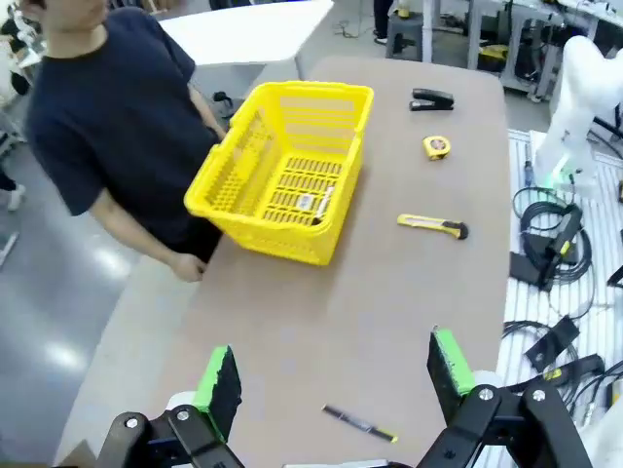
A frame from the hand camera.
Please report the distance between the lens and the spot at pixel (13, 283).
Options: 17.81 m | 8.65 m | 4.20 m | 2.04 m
2.04 m
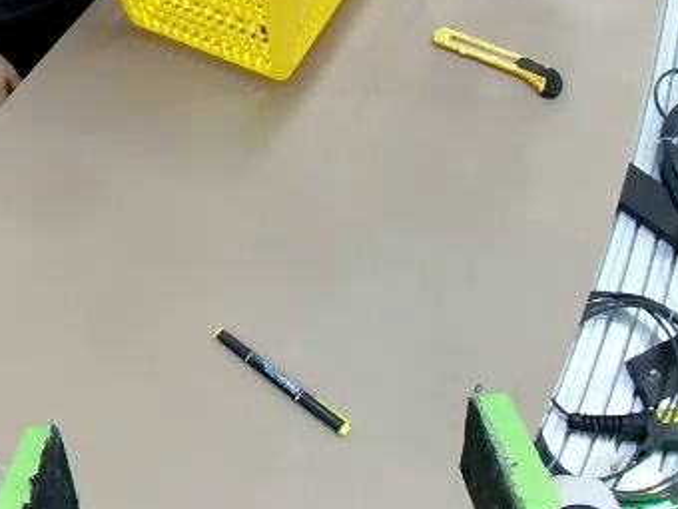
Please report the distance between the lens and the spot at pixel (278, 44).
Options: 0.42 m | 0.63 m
0.63 m
